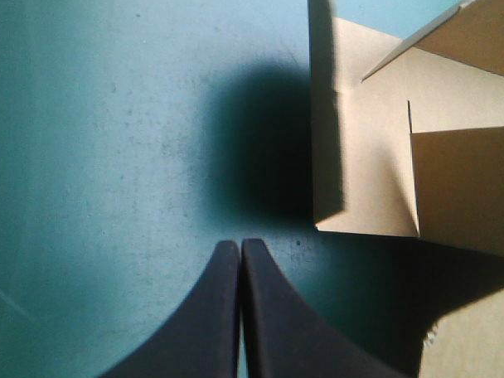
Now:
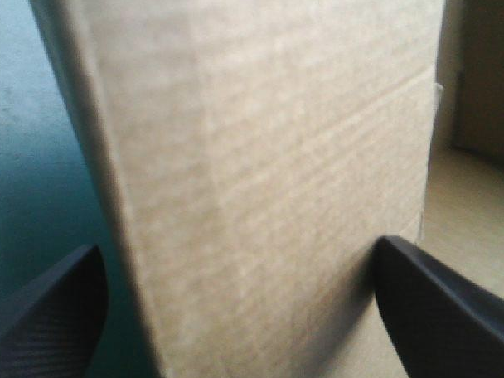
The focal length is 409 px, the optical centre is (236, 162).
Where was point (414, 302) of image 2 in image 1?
on the gripper
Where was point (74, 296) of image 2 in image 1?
on the gripper
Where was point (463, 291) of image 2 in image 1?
on the gripper
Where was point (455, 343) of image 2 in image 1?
on the gripper
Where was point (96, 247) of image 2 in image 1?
on the gripper
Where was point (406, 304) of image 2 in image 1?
on the gripper
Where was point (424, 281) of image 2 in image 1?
on the gripper
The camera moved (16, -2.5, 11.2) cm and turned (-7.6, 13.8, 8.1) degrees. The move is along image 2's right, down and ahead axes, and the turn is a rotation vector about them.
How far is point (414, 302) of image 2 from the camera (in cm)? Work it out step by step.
Match in image 1: it moves with the camera, so can't triangulate
Depth by eye ≈ 9.7 cm
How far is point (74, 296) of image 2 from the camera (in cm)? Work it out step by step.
Match in image 1: it moves with the camera, so can't triangulate
Depth by eye ≈ 9.9 cm
